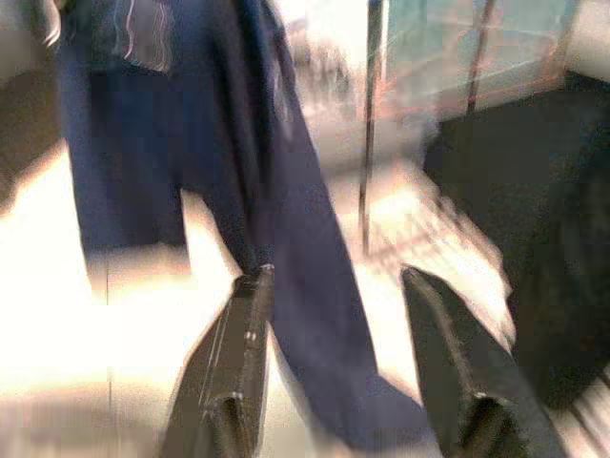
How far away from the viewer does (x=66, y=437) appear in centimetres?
85.1

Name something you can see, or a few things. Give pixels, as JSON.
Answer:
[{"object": "shirt", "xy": [239, 162]}]

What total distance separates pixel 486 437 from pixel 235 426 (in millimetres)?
44

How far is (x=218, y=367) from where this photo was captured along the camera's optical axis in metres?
0.07

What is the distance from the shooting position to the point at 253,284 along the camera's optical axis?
96mm

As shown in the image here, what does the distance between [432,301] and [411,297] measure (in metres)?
0.01

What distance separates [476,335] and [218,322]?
5.4 centimetres

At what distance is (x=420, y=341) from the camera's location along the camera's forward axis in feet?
0.31

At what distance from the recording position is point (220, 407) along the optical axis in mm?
67

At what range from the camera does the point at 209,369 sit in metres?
0.07

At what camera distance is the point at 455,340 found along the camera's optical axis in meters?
0.08

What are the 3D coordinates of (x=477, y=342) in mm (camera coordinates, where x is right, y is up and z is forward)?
(34, -23, 78)

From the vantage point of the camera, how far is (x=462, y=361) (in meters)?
0.07

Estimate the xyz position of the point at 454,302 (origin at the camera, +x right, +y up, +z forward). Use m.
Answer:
(0.034, -0.017, 0.088)
